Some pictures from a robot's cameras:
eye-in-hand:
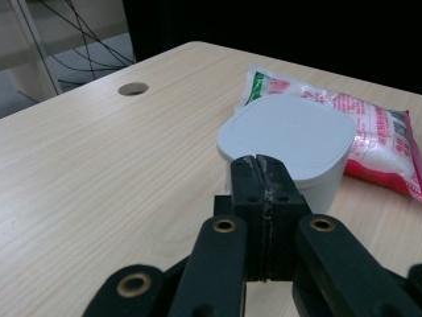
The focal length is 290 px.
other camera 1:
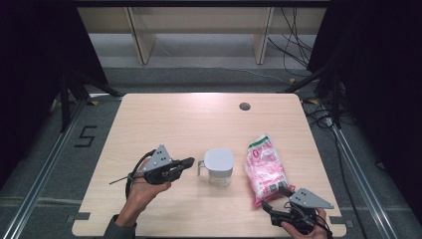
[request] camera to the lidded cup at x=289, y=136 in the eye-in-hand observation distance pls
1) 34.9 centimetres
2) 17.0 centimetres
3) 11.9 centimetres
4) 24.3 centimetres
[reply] 2
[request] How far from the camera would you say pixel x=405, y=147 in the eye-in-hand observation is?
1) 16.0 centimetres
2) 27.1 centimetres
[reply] 2
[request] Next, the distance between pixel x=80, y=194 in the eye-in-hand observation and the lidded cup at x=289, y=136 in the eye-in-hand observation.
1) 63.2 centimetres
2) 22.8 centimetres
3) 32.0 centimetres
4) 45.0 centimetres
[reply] 2
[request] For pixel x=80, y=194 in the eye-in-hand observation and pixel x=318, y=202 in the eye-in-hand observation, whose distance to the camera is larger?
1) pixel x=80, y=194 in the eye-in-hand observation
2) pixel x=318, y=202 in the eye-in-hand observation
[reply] 1
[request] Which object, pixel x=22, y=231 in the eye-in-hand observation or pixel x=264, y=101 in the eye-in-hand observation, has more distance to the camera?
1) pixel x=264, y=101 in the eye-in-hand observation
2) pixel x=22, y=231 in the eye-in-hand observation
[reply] 2
